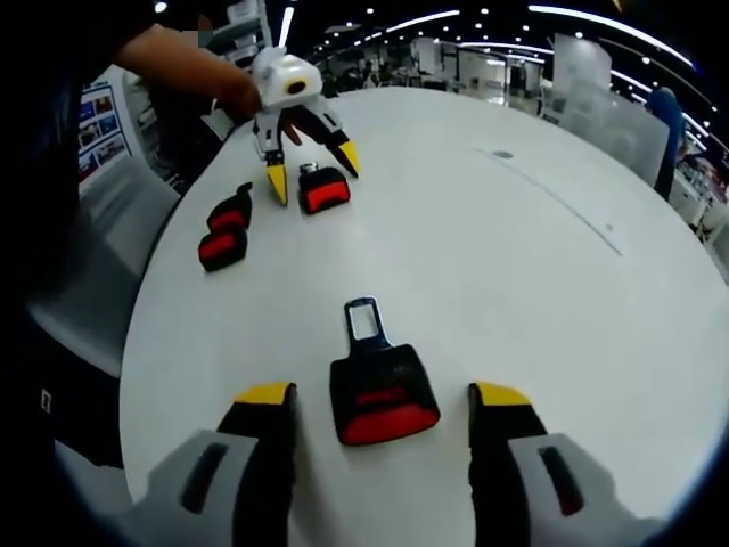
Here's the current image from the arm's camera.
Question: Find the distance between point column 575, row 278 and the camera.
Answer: Close to 15.7 centimeters.

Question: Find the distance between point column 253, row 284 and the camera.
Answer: Close to 19.2 centimeters.

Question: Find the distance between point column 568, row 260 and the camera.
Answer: Close to 17.0 centimeters.

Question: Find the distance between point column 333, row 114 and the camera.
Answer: Close to 25.5 centimeters.

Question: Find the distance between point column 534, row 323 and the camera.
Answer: Close to 14.0 centimeters.

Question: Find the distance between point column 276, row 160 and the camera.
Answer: Close to 24.3 centimeters.

